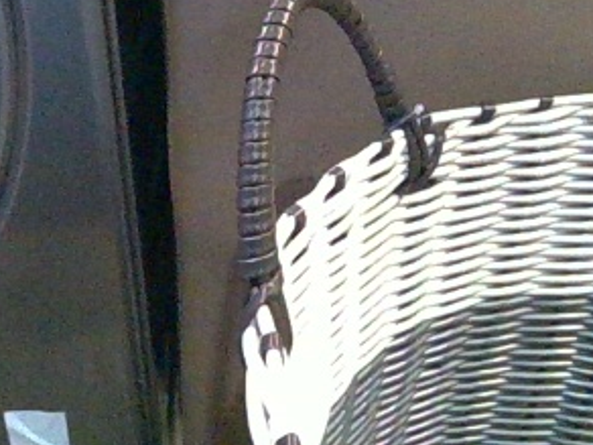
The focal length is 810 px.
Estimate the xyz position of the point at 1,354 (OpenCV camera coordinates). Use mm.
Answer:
(-182, 81, 489)

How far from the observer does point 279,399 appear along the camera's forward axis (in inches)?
8.25

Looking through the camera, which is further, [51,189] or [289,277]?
[51,189]

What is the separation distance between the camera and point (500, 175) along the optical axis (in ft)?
1.290

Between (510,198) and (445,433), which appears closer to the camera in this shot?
(510,198)

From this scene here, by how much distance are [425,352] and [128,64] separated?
21.5 centimetres

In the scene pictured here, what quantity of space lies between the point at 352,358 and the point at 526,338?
5.32 inches

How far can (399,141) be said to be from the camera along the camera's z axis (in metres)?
0.342

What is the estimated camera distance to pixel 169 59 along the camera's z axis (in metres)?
0.420

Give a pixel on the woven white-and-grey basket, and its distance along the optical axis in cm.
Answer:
(547, 230), 42.4 cm

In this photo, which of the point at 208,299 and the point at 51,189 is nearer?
the point at 51,189

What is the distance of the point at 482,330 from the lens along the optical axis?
44.6 centimetres

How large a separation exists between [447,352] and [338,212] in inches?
6.38

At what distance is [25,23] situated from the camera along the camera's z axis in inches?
14.82

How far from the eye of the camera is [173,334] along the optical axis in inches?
21.71

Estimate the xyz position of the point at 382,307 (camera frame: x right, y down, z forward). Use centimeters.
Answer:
(3.9, 3.9, 38.6)

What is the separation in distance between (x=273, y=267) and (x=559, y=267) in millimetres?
240

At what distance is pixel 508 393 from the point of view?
18.80 inches
